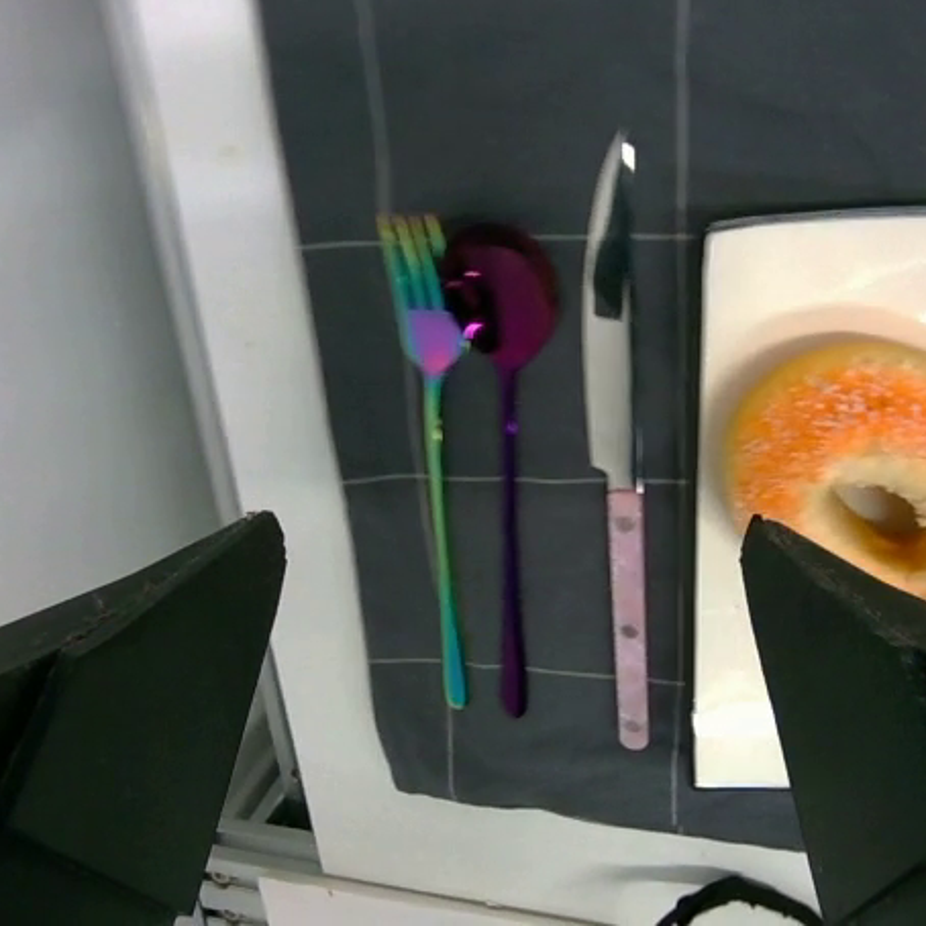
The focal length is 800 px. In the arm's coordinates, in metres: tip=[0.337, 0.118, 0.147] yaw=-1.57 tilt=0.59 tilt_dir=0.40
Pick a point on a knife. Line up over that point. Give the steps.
Knife: at (612, 353)
Spot straight below the gripper: (623, 367)
Gap right in the image ≈ -0.004 m
Gap up in the image ≈ 0.004 m
Image right, in the arm's axes = (cos(yaw), sin(yaw)) = (cos(-1.57), sin(-1.57)) = (0.001, -1.000)
Image up, in the arm's axes = (-sin(yaw), cos(yaw)) = (1.000, 0.001)
Move = gap right * image right + gap up * image up = -0.004 * (0.001, -1.000) + 0.004 * (1.000, 0.001) = (0.004, 0.004) m
Goal = tip + move = (0.337, 0.118) + (0.004, 0.004) = (0.341, 0.122) m
Length of the move = sqrt(0.004^2 + 0.004^2) = 0.006 m
Lined up before the move (within 0.02 m)? 0.006 < 0.02, so yes
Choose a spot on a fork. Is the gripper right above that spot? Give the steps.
Fork: at (427, 417)
Spot straight below the gripper: (623, 367)
Gap right in the image ≈ -0.072 m
Gap up in the image ≈ -0.023 m
Image right, in the arm's axes = (cos(yaw), sin(yaw)) = (cos(-1.57), sin(-1.57)) = (0.001, -1.000)
Image up, in the arm's axes = (-sin(yaw), cos(yaw)) = (1.000, 0.001)
Move = gap right * image right + gap up * image up = -0.072 * (0.001, -1.000) + (-0.023) * (1.000, 0.001) = (-0.023, 0.072) m
Goal = tip + move = (0.337, 0.118) + (-0.023, 0.072) = (0.314, 0.190) m
Length of the move = sqrt((-0.023)^2 + 0.072^2) = 0.076 m
Lined up (within 0.02 m)? 0.076 >= 0.02, so no
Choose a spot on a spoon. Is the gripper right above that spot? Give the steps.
Spoon: at (504, 315)
Spot straight below the gripper: (623, 367)
Gap right in the image ≈ -0.035 m
Gap up in the image ≈ 0.020 m
Image right, in the arm's axes = (cos(yaw), sin(yaw)) = (cos(-1.57), sin(-1.57)) = (0.001, -1.000)
Image up, in the arm's axes = (-sin(yaw), cos(yaw)) = (1.000, 0.001)
Move = gap right * image right + gap up * image up = -0.035 * (0.001, -1.000) + 0.020 * (1.000, 0.001) = (0.020, 0.035) m
Goal = tip + move = (0.337, 0.118) + (0.020, 0.035) = (0.357, 0.153) m
Length of the move = sqrt(0.020^2 + 0.035^2) = 0.040 m
Lined up (within 0.02 m)? 0.040 >= 0.02, so no
